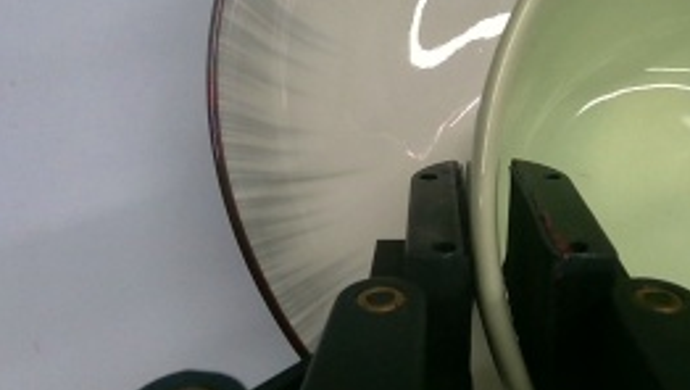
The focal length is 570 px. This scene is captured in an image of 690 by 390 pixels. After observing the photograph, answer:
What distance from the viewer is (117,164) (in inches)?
5.36

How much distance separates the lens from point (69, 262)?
0.436 ft

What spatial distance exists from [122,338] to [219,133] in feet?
0.179

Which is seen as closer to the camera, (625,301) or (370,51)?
(625,301)

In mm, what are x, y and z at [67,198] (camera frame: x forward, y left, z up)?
(135, 60, -1)

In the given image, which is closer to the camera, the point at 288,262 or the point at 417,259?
the point at 417,259

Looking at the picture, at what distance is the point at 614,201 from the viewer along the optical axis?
13.3 centimetres

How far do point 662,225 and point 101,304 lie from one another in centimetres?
13.2

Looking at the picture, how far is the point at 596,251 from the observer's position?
0.070m

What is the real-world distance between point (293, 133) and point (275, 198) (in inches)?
0.66

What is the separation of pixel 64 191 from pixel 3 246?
0.053 ft

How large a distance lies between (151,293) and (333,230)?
4.3cm

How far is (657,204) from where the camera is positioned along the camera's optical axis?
0.134 meters

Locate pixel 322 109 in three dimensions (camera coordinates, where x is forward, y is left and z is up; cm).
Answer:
(12.9, 0.4, 1.9)

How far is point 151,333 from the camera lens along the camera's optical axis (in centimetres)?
13.2

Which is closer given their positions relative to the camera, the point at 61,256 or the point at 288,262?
the point at 288,262

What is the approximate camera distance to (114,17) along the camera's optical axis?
141 millimetres

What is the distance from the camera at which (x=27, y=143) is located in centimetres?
13.6

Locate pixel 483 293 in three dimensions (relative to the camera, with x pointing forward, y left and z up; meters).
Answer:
(0.078, -0.019, -0.014)

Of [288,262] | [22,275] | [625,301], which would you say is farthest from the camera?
[22,275]

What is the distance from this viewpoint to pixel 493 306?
7.7 cm

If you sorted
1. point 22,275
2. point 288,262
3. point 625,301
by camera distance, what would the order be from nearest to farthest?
point 625,301
point 288,262
point 22,275

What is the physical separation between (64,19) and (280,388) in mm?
110
